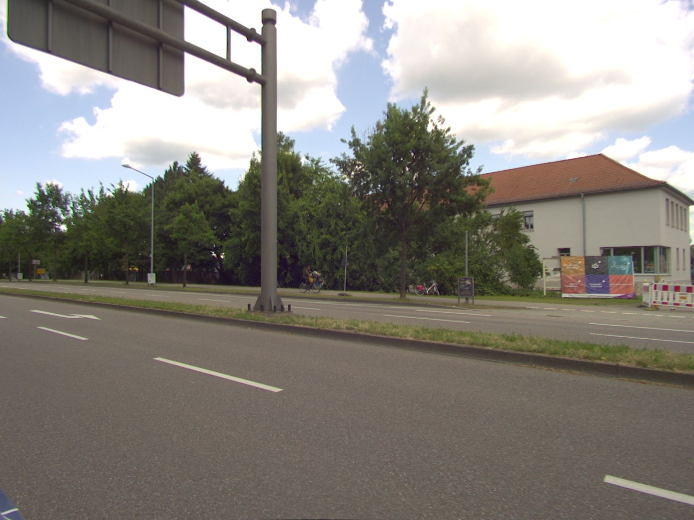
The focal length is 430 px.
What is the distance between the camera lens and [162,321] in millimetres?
10993

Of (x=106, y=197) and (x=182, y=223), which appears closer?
(x=182, y=223)

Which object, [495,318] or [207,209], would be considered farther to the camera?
[207,209]

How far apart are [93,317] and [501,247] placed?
1217 inches

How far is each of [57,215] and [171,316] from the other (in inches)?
1973

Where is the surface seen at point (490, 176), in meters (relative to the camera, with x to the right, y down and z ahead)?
(6.64, -3.79, 20.60)

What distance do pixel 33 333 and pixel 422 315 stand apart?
36.3 feet

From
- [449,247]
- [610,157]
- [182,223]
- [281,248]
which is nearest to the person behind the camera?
[449,247]

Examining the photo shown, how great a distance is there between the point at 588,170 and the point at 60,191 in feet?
196

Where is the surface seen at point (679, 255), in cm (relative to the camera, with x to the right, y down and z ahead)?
(2864, -35, 3946)

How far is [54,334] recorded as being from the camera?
8.99 metres

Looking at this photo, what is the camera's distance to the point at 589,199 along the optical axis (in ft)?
123

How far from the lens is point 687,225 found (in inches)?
1681

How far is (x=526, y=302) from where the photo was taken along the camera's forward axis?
21702mm

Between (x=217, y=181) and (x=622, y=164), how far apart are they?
4421cm

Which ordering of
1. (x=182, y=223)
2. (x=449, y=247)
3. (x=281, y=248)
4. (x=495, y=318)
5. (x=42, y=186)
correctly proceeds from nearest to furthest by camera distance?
1. (x=495, y=318)
2. (x=449, y=247)
3. (x=182, y=223)
4. (x=281, y=248)
5. (x=42, y=186)

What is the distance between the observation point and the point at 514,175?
1863 inches

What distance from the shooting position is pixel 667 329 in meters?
11.6

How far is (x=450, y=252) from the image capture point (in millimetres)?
29795

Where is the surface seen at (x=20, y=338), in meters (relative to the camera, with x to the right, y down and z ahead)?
(-6.79, 1.60, 8.57)

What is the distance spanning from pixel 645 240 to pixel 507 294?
48.7ft

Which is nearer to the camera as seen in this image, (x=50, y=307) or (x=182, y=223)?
(x=50, y=307)

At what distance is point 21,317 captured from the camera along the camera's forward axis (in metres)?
12.3
